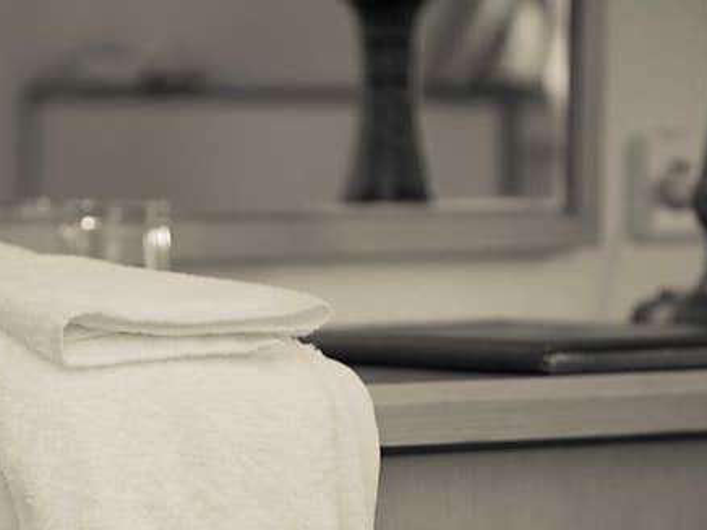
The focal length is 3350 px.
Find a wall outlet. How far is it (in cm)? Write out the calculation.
Location: (664, 185)
Endpoints: (660, 240), (665, 127)
Apparent size = √((665 − 660)² + (240 − 127)²) = 113 px
Actual size ≈ 9.5 cm
Depth = focal length × actual size ÷ apparent size = 3350 × 9.5 ÷ 113 = 281.6 cm
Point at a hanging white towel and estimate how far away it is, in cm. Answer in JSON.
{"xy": [114, 506], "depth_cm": 177.9}
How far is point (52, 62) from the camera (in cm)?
248.8
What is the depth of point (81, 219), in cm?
238.3
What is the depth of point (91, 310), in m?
1.79
